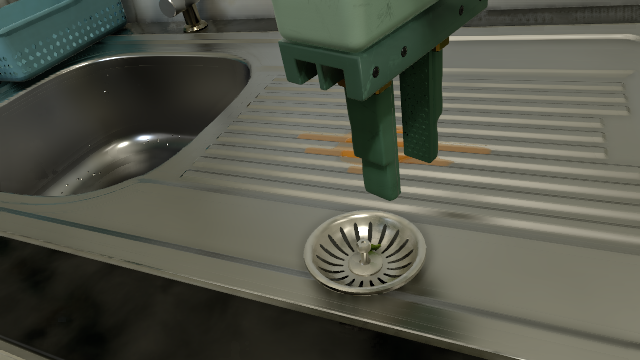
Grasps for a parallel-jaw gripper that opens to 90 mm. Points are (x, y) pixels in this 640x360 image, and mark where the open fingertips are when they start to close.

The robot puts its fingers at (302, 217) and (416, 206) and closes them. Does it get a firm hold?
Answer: No

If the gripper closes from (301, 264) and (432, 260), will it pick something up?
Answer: Yes

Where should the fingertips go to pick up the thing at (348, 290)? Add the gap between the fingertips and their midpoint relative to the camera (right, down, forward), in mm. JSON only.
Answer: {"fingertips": [[301, 270], [431, 254]], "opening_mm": 90, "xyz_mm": [31, 56, 303]}

